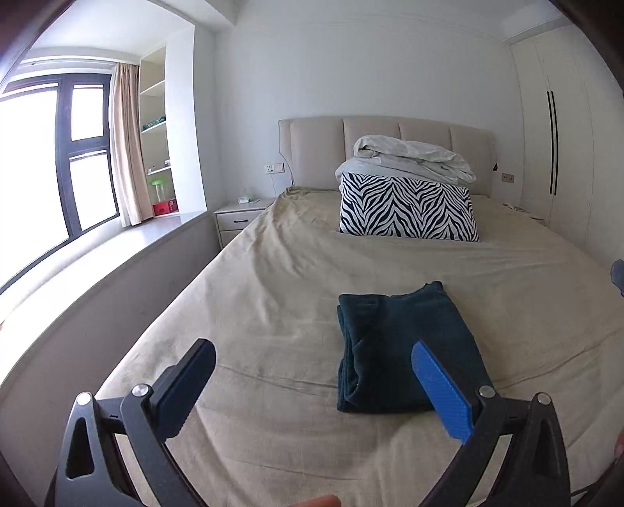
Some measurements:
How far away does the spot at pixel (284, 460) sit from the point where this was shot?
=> Around 0.217 metres.
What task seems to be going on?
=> folding or handling cloth
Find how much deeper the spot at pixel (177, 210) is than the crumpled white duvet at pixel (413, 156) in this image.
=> Around 1.017 metres.
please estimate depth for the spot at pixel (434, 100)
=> Around 1.446 metres.
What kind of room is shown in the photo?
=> It is a bedroom with a large window on the left.
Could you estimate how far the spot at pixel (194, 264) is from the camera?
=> Around 1.608 metres.
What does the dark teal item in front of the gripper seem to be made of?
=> It seems to be made of soft fabric.
